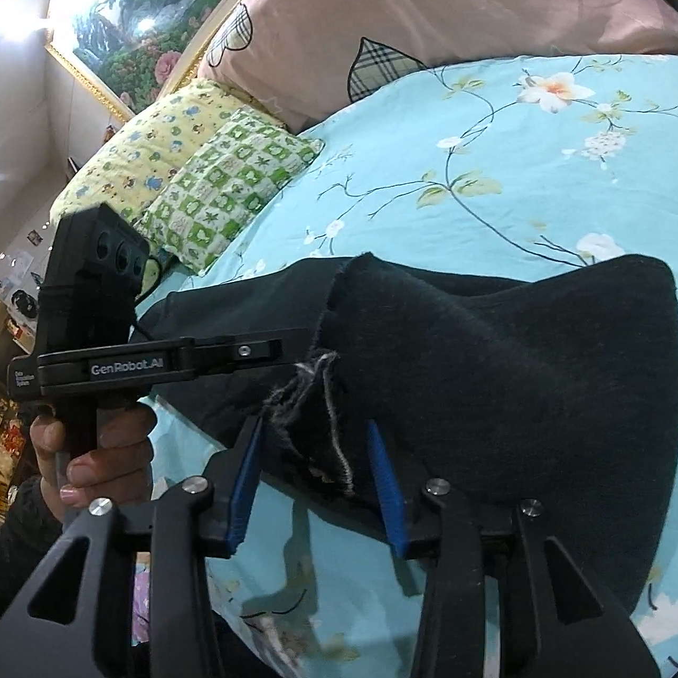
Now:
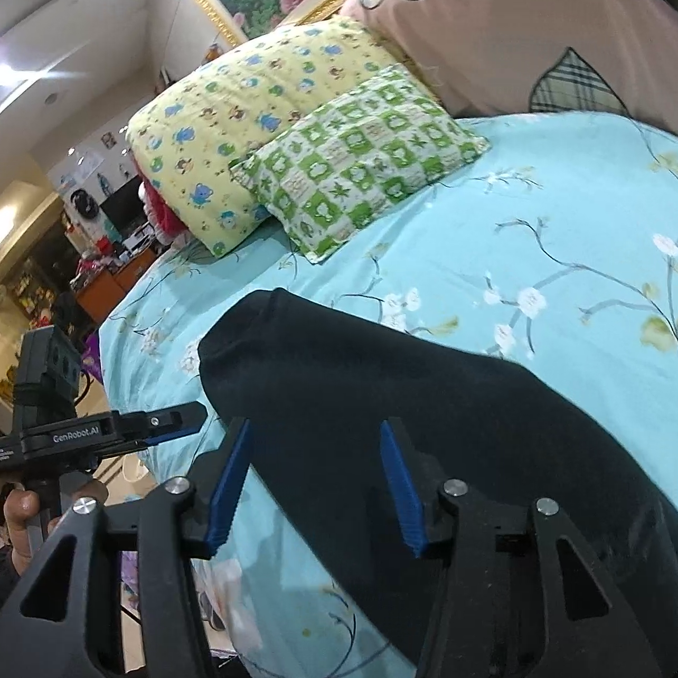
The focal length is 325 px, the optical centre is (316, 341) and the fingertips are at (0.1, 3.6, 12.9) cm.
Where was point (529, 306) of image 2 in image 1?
[332, 231]
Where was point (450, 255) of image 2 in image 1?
[286, 229]
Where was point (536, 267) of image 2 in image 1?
[340, 207]
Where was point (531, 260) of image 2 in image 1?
[338, 204]
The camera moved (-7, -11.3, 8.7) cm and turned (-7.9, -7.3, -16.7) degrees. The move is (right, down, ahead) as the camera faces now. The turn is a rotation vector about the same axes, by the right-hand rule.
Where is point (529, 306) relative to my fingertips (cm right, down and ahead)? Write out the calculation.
Same point in image 1: (332, 231)
Lens distortion: noticeable, but triangulation still works here
With the camera's turn undone = (332, 231) rotated by (7.9, 7.3, 16.7) degrees = (416, 192)
Shift in y = 192 - 306 = -114 px
Pixels from centre = 192 - 341 = -149 px
Depth = (focal length * move down - pixels from centre * move ahead) / shift = (325 * (-11.3) - (-149) * 8.7) / (-114) = (-3672.5 - (-1296.3)) / (-114) = -2376.2 / (-114) = 20.8 cm
Right of the camera ~ 16.3 cm
Down from the camera ~ -2.7 cm
From the fingertips = (right, down, depth) - fingertips = (16.3, -2.7, 20.8) - (0.1, 3.6, 12.9) = (16.2, -6.3, 7.9) cm
Would the fingertips close on that exact spot? no
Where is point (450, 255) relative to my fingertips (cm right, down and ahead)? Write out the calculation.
Same point in image 1: (286, 229)
Lens distortion: too large to triangulate
Depth by eye ~ 29.2 cm
Right of the camera ~ 13.1 cm
Down from the camera ~ -8.4 cm
From the fingertips = (right, down, depth) - fingertips = (13.1, -8.4, 29.2) - (0.1, 3.6, 12.9) = (13.0, -12.0, 16.3) cm
Would the fingertips close on that exact spot? no
